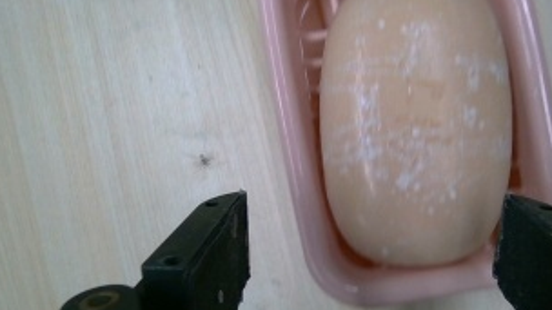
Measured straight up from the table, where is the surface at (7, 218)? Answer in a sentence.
Relative to the table, the height of the surface at (7, 218) is 0.0 cm.
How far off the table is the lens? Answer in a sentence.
The lens's height over the table is 15.9 cm.
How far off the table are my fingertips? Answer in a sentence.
To bring its tips level with the table, the hand must descend 4.6 cm.
